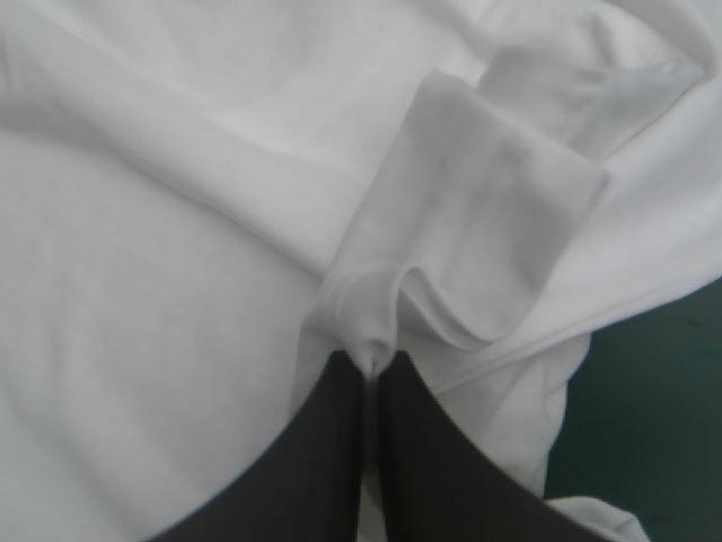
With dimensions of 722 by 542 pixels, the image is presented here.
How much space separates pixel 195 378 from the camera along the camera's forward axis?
0.204 metres

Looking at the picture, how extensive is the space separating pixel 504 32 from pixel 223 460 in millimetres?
174

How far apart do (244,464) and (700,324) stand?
152mm

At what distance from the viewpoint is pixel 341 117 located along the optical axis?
0.650 feet

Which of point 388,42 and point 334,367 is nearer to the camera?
point 334,367

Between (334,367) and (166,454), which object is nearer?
(334,367)

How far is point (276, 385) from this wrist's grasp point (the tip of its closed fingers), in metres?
0.079

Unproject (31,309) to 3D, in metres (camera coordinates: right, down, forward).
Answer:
(-0.133, 0.027, 0.228)

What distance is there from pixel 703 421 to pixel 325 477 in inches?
5.38

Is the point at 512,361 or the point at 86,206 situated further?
the point at 86,206

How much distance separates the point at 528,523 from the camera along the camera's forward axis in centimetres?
6.2

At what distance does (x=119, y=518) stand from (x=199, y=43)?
0.594ft

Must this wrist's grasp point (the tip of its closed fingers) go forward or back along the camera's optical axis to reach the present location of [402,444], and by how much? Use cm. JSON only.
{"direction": "back", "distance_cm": 4.0}

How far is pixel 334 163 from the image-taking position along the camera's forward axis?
0.197 m

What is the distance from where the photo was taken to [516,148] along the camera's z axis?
170mm

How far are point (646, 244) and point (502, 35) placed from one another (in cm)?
8.0

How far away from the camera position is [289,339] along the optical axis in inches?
7.66

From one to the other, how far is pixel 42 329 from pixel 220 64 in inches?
5.00

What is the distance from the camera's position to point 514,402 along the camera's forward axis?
164mm

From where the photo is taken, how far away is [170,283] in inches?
8.34

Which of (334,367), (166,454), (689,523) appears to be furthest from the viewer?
(166,454)

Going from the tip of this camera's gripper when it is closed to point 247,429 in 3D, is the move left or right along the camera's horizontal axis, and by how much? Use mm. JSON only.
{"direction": "left", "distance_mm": 41}

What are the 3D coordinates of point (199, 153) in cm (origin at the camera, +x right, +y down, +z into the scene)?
(-6.0, -3.4, 20.8)

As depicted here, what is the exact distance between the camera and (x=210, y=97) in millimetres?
216

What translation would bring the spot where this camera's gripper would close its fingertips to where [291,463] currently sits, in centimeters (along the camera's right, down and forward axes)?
(-1.1, -0.2, -4.6)

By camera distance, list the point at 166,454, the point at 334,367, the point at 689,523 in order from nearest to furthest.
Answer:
the point at 334,367
the point at 689,523
the point at 166,454

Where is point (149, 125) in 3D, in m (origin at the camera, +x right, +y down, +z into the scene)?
(-0.081, -0.045, 0.214)
